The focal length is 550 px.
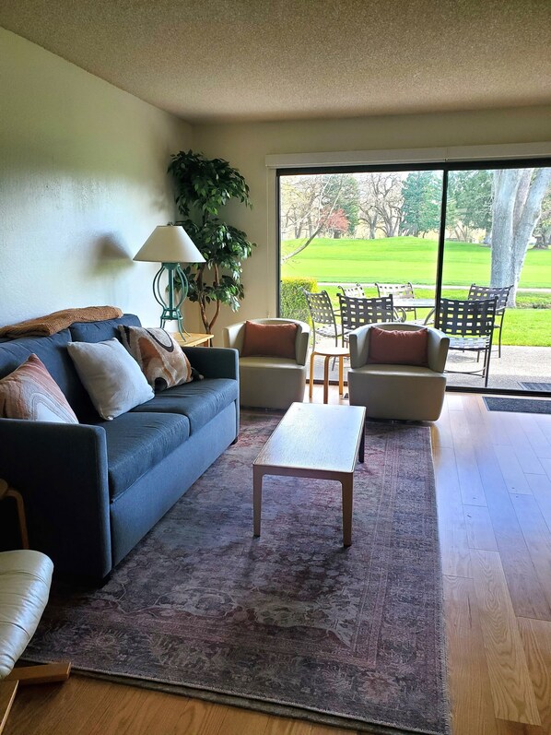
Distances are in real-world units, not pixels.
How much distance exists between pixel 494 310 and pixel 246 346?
2.18 m

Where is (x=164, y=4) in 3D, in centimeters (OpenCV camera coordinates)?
(-52, -170, 257)

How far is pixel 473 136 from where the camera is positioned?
4734mm

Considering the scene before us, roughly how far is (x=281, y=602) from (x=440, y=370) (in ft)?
8.45

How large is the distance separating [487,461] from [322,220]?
2.90m

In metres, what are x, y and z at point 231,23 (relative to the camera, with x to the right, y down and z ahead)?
(-0.22, -1.74, 2.79)

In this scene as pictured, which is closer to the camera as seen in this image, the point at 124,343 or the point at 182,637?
the point at 182,637

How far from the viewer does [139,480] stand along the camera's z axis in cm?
241

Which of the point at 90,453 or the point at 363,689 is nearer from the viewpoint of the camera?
the point at 363,689

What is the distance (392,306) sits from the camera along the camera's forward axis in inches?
197

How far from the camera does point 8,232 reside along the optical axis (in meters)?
3.01

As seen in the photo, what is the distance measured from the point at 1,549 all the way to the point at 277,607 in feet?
3.69

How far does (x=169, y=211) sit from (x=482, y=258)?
2914mm

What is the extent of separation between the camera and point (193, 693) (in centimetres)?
168

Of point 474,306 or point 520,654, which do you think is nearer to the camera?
point 520,654

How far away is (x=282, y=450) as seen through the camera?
2.66 m

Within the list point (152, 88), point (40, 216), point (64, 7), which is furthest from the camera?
point (152, 88)

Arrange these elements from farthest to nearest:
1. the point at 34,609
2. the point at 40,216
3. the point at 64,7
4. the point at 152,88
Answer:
the point at 152,88 → the point at 40,216 → the point at 64,7 → the point at 34,609

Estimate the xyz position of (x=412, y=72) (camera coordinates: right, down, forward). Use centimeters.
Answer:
(89, -192, 357)

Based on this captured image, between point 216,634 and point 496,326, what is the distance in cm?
419

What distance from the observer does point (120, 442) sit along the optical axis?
245 cm

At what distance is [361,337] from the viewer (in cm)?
438

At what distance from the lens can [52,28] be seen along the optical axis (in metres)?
2.86
